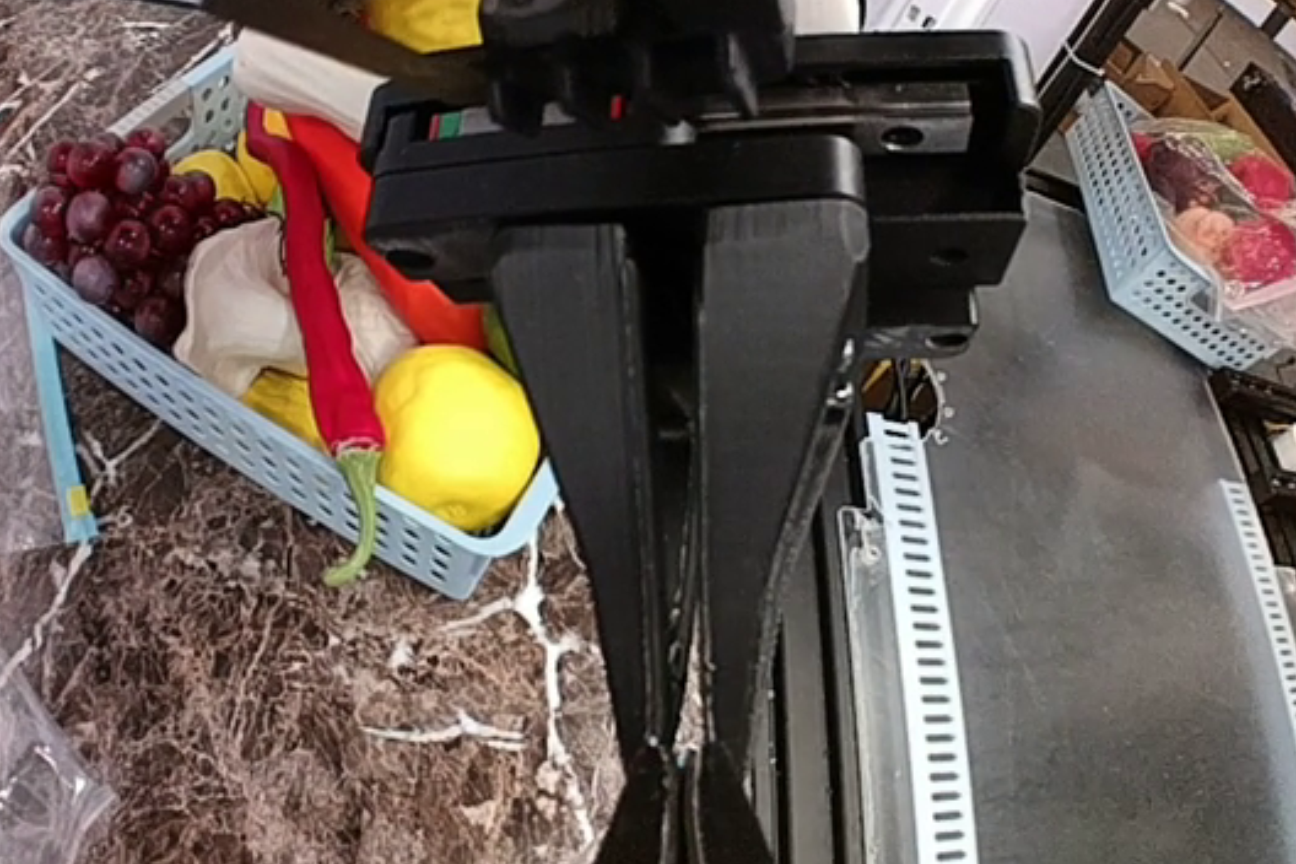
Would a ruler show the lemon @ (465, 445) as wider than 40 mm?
Yes.
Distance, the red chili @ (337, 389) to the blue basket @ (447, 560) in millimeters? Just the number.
84
